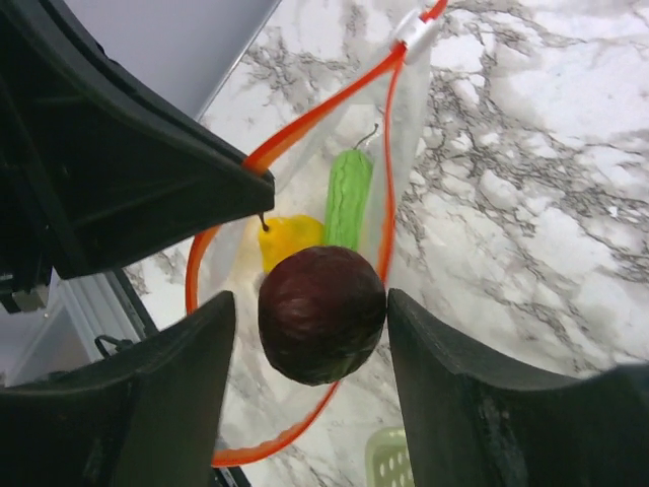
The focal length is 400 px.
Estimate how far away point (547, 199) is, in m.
0.32
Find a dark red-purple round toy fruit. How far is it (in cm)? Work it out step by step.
Position in the image: (322, 327)
Endpoints: (321, 247), (321, 384)
Size in pixels = 384 - 247 = 137 px
Physical size ≈ 4.4 cm
Depth = focal length * physical size / size in pixels = 400 * 4.4 / 137 = 12.8 cm
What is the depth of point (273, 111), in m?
0.48
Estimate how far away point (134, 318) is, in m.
0.53
